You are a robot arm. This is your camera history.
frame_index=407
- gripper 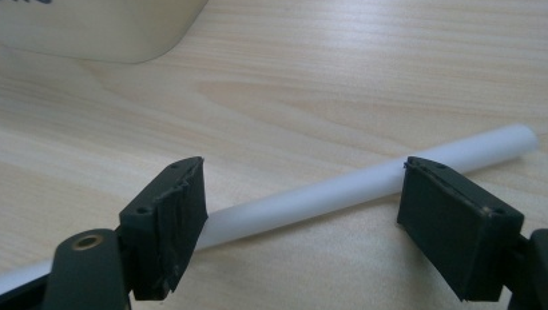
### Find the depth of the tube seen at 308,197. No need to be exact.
11 cm

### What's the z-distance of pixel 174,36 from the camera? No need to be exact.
17 cm

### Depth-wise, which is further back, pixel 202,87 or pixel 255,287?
pixel 202,87

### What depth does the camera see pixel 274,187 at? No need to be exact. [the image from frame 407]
12 cm

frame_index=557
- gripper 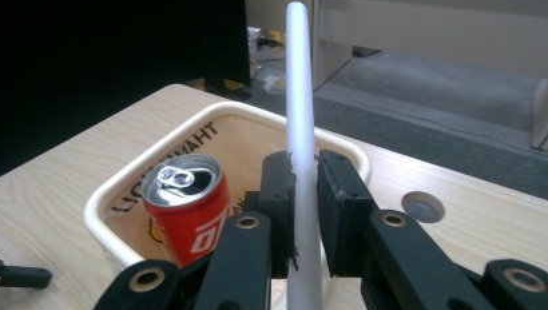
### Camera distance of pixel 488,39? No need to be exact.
125 cm

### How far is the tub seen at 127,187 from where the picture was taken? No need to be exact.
22 cm

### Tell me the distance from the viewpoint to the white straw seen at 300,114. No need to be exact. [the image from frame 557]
12 cm

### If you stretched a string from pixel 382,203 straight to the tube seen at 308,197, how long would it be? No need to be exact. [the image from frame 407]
3 cm

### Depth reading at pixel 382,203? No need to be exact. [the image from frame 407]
11 cm

